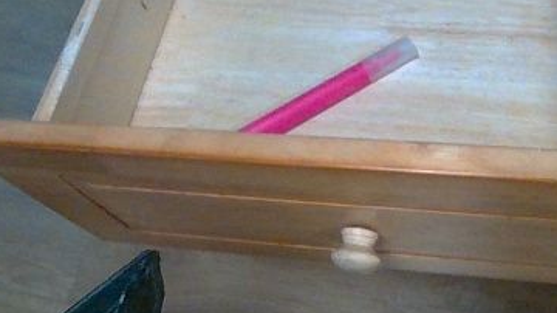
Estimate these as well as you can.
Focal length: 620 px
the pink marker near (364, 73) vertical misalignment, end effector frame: 9 centimeters down
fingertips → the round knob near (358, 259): 19 centimeters
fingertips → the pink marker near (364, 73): 28 centimeters
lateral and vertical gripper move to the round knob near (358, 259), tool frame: 1 centimeter left / 13 centimeters down
